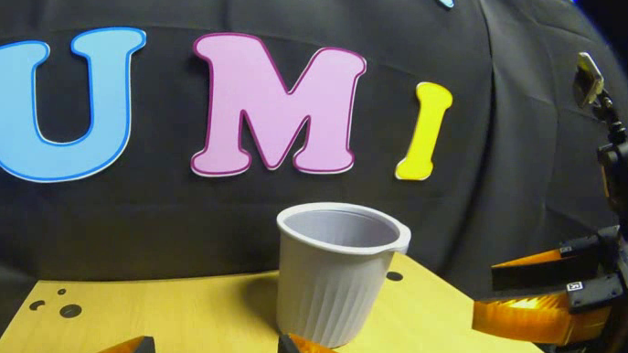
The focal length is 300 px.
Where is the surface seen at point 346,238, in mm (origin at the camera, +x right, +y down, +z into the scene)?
(63, 122, 516)

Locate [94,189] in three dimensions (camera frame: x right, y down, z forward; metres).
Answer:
(-0.354, 0.017, 0.379)

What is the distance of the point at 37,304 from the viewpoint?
313mm

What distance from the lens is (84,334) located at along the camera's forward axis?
11.92 inches

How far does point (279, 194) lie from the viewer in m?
0.564

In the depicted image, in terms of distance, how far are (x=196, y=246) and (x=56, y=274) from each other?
0.309 m

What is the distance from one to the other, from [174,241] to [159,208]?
8.7cm

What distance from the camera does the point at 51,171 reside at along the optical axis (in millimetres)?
329

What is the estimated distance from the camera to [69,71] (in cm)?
31.1

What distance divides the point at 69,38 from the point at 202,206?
414mm

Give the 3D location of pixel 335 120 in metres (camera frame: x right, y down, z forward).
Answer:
(0.047, -0.123, 0.564)

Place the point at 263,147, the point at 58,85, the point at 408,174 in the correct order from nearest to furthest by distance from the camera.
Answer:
the point at 58,85 < the point at 263,147 < the point at 408,174

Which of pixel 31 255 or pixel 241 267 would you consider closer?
pixel 31 255

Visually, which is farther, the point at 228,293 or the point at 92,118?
the point at 228,293

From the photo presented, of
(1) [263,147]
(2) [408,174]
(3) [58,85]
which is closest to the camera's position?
(3) [58,85]

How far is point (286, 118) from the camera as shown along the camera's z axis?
1.670 feet

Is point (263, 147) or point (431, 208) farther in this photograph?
point (431, 208)

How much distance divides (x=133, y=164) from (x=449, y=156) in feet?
2.648

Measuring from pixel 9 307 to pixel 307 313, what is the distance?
0.638 metres

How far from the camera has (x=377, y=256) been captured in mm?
369

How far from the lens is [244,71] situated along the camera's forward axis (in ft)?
1.478

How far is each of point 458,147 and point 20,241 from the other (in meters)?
1.122

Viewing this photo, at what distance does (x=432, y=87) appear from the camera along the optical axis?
688 mm
